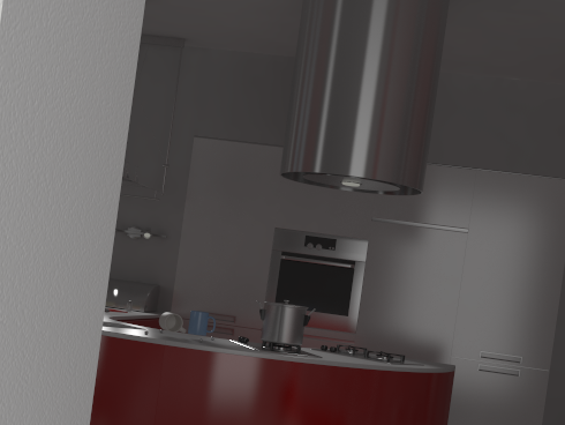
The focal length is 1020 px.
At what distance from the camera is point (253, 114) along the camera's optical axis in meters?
6.59

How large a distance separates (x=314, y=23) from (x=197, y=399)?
5.49ft

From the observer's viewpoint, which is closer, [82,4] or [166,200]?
[82,4]

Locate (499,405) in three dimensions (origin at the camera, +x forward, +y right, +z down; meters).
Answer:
(6.22, 1.34, 1.19)

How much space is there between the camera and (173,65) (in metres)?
6.69

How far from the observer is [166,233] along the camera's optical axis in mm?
6601

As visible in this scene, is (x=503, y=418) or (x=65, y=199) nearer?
(x=65, y=199)

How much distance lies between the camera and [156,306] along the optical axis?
653 cm

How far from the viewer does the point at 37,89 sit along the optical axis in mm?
747

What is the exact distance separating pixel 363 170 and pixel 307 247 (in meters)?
2.21

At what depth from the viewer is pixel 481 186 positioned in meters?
6.35

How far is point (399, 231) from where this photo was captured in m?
6.40

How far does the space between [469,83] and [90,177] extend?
5.74 metres

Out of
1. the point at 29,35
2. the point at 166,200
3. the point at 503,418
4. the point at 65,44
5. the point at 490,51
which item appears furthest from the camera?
the point at 166,200

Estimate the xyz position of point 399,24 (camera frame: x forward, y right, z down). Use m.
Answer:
(4.35, 0.49, -0.78)

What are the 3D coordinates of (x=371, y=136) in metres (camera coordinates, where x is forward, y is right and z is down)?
(4.31, 0.37, -0.31)

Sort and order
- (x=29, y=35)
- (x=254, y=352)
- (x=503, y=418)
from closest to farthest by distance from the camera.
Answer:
(x=29, y=35)
(x=254, y=352)
(x=503, y=418)

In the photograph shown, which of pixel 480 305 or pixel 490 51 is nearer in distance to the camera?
pixel 490 51

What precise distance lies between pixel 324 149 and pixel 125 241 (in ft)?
8.63

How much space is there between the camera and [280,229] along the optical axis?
6503 mm

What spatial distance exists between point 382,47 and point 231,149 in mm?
2391

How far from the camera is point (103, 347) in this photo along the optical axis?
4.16 metres

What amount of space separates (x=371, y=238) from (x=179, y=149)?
4.48ft
